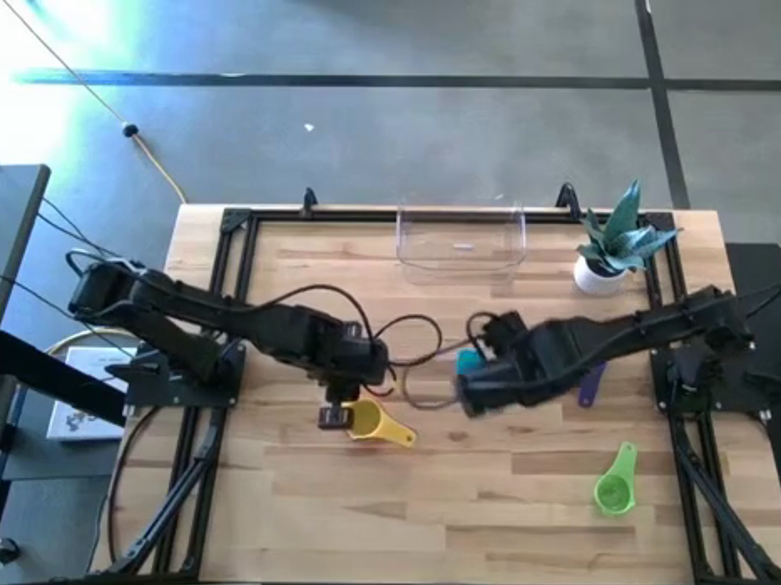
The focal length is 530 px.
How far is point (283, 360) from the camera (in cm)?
71.1
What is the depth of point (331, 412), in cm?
83.9
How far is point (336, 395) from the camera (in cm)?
85.5
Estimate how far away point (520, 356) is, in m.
0.624
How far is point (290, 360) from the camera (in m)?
0.706
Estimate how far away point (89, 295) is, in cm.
66.9
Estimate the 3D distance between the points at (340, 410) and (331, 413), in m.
0.014
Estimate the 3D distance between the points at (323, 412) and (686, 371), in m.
0.605
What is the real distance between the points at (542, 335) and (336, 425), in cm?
39.3
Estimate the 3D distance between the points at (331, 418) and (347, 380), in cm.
6.8
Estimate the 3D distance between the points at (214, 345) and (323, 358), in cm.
30.2
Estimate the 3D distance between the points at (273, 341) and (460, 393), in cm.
26.0
